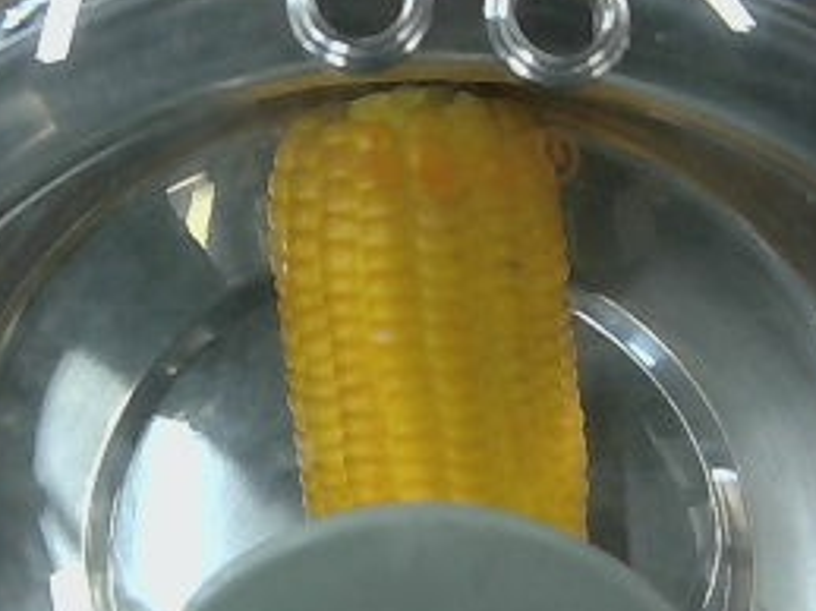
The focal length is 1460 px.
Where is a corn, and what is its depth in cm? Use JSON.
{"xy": [411, 196], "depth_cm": 23.5}
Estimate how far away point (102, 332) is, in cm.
26.2
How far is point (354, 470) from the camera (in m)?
0.244
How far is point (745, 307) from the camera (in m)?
0.261
